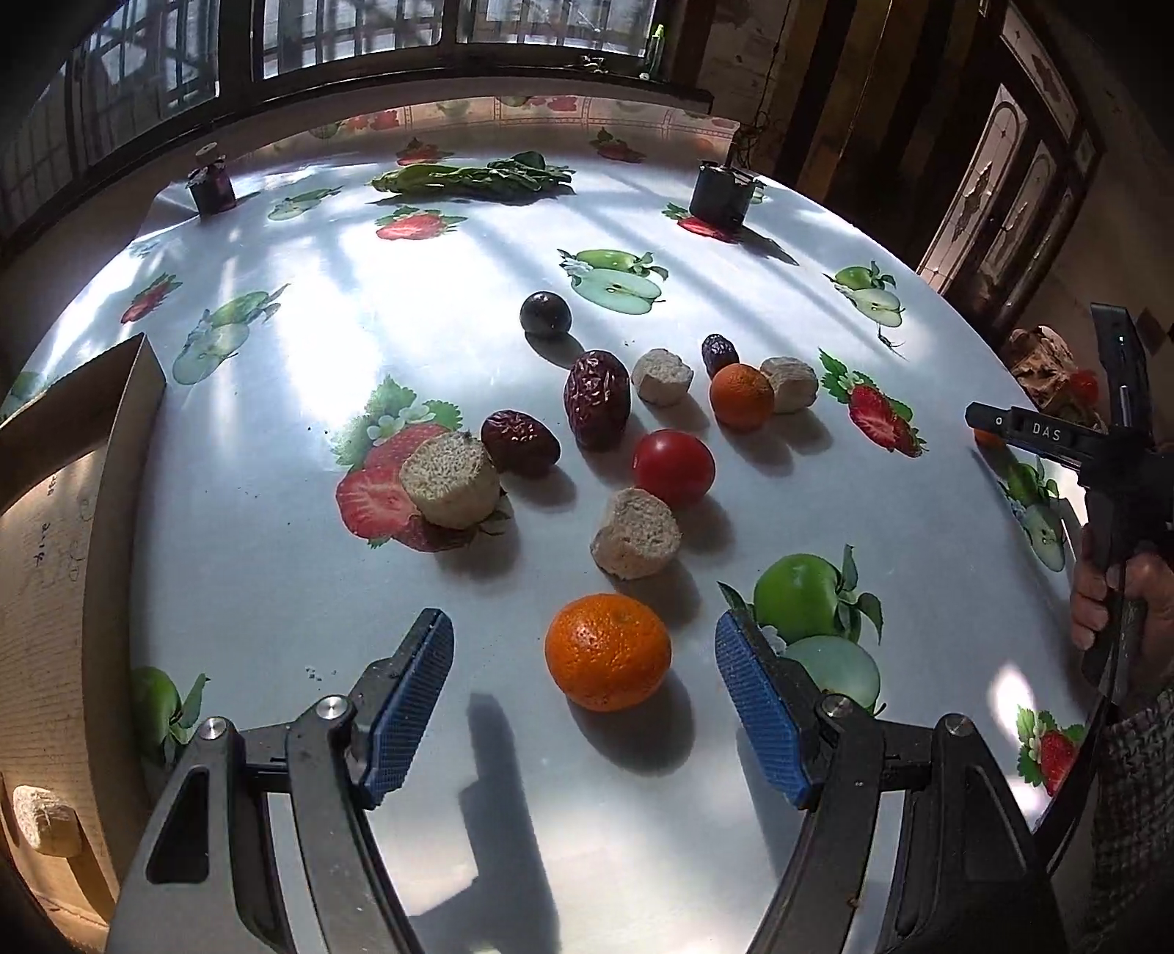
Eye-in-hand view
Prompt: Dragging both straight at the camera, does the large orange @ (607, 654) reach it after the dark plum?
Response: No

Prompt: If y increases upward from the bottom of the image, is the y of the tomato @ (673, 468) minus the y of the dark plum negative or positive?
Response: Negative

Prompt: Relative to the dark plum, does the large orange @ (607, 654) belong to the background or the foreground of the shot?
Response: The foreground

